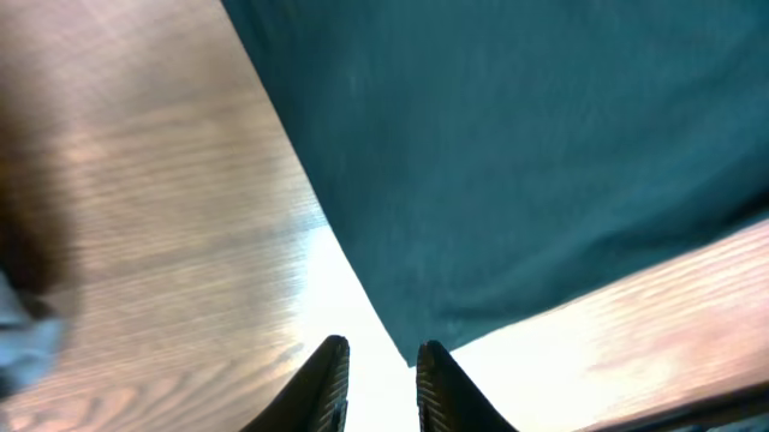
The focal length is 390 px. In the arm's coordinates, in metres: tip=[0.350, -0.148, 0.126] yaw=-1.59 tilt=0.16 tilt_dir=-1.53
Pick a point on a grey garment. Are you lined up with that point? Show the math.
Grey garment: pixel (30, 334)
Where the gripper would land: (345, 173)
Offset right in the image ≈ -0.190 m
Offset up in the image ≈ -0.091 m
Image right, in the arm's axes = (cos(yaw), sin(yaw)) = (cos(-1.59), sin(-1.59)) = (-0.019, -1.000)
Image up, in the arm's axes = (-sin(yaw), cos(yaw)) = (1.000, -0.019)
Move = offset right × image right + offset up × image up = -0.190 × (-0.019, -1.000) + (-0.091) × (1.000, -0.019) = (-0.087, 0.192) m
Goal = tip + move = (0.350, -0.148) + (-0.087, 0.192) = (0.263, 0.044) m
Distance to move = √((-0.087)² + 0.192²) = 0.211 m
Lined up (within 0.02 m)? 0.211 ≥ 0.02, so no
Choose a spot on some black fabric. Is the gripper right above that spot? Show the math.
Black fabric: pixel (530, 136)
Where the gripper would land: (345, 173)
Offset right in the image ≈ 0.105 m
Offset up in the image ≈ 0.018 m
Image right, in the arm's axes = (cos(yaw), sin(yaw)) = (cos(-1.59), sin(-1.59)) = (-0.019, -1.000)
Image up, in the arm's axes = (-sin(yaw), cos(yaw)) = (1.000, -0.019)
Move = offset right × image right + offset up × image up = 0.105 × (-0.019, -1.000) + 0.018 × (1.000, -0.019) = (0.016, -0.105) m
Goal = tip + move = (0.350, -0.148) + (0.016, -0.105) = (0.366, -0.253) m
Distance to move = √(0.016² + (-0.105)²) = 0.106 m
Lined up (within 0.02 m)? 0.106 ≥ 0.02, so no
